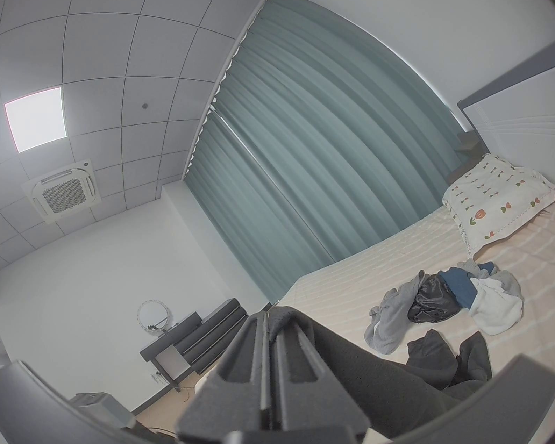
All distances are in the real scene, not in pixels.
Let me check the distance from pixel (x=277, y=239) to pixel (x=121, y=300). about 256 cm
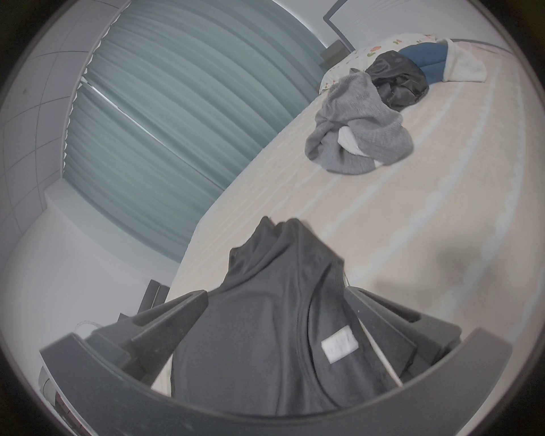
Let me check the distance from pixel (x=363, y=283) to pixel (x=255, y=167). about 77 cm
